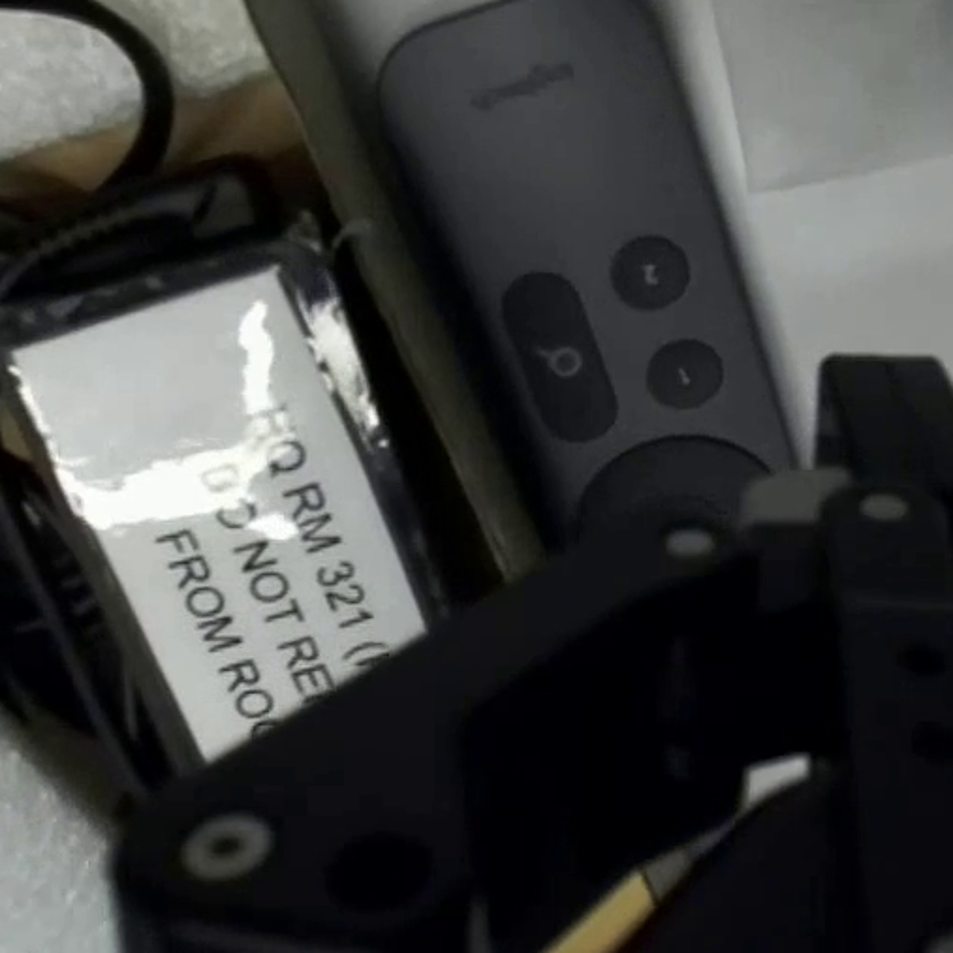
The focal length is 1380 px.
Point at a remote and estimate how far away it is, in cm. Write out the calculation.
Location: (596, 215)
Edge pixels: (470, 299), (726, 217)
Apparent size = sqrt((726 - 470)**2 + (299 - 217)**2) = 269 px
True size ~ 4.4 cm
Depth = focal length * true size / apparent size = 1380 * 4.4 / 269 = 22.6 cm
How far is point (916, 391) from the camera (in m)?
0.155
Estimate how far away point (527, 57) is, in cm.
21.3
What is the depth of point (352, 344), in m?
0.184
